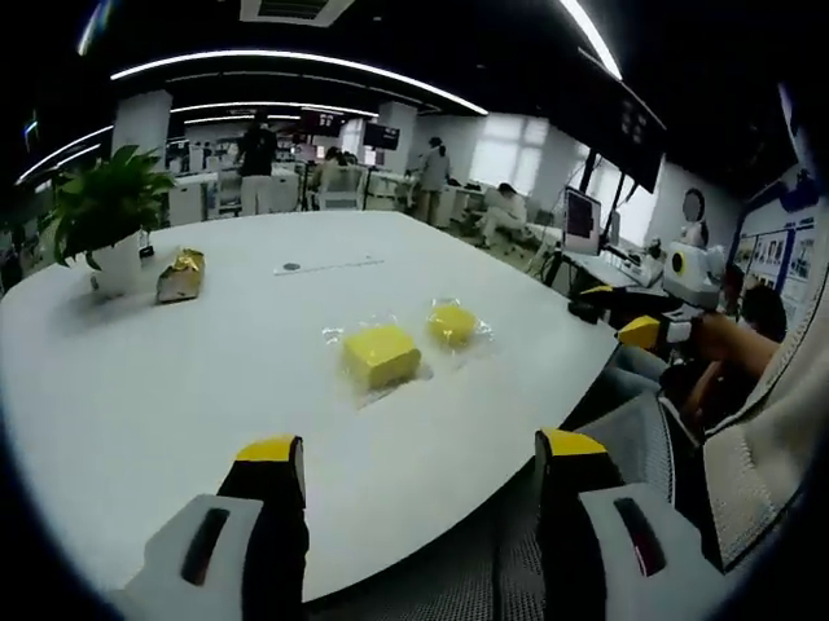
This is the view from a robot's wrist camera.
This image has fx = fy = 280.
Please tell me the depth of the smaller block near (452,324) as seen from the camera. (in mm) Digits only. 453
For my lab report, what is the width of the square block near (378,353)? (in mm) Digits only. 98
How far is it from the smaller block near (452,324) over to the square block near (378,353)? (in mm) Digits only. 154
